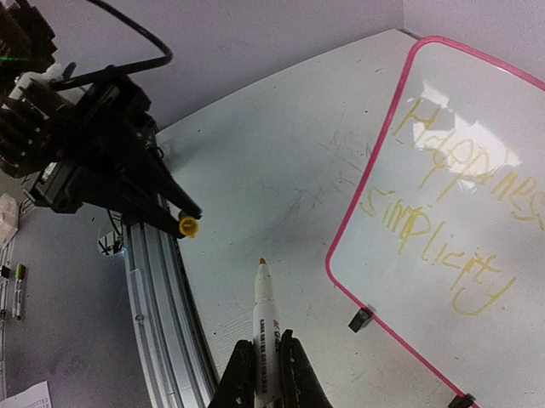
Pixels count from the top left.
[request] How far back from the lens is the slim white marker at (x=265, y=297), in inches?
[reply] 4.4
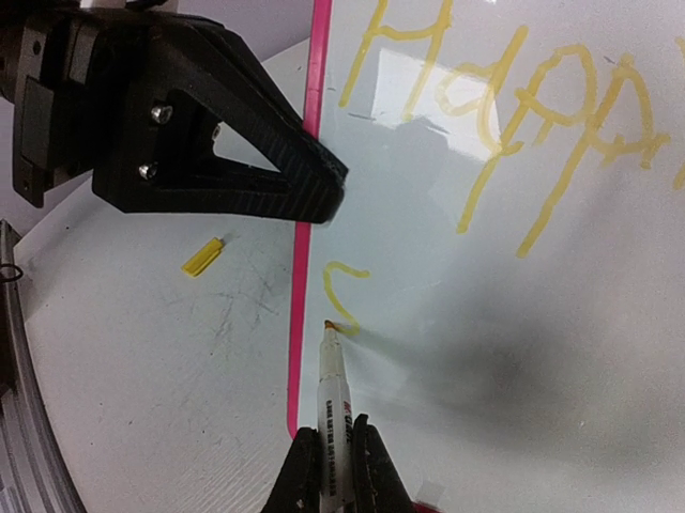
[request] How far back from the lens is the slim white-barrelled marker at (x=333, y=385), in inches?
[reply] 4.1
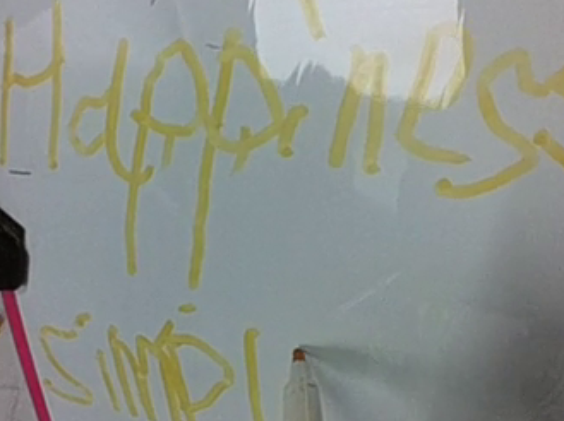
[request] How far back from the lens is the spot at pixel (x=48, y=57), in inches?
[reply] 5.7
